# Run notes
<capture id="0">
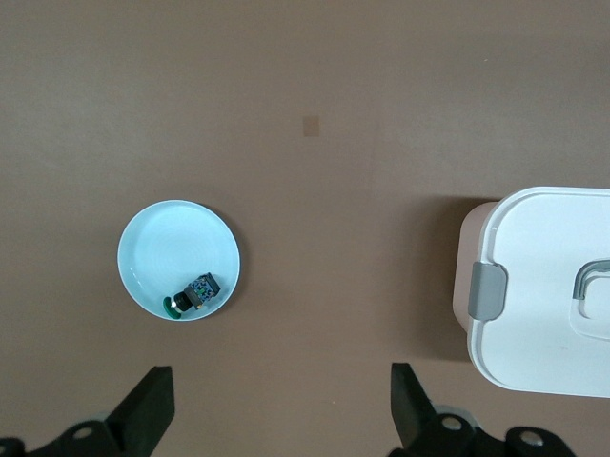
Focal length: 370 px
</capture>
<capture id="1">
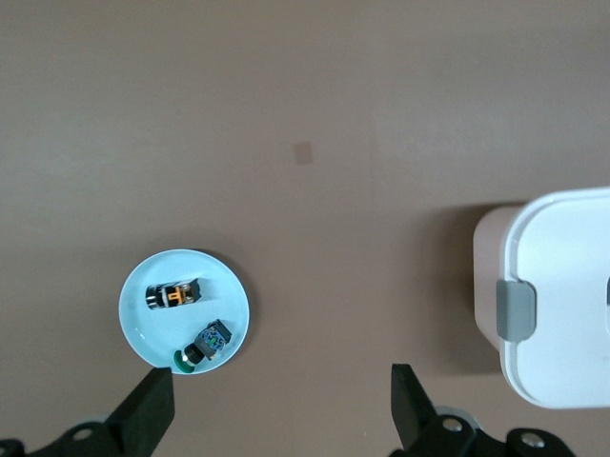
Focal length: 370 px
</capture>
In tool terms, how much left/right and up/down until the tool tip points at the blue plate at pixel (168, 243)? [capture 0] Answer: Left by 20.4 centimeters / up by 1.1 centimeters
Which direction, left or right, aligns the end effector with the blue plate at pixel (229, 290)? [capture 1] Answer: Left
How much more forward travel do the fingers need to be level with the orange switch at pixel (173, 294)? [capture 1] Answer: ~33.4 centimeters
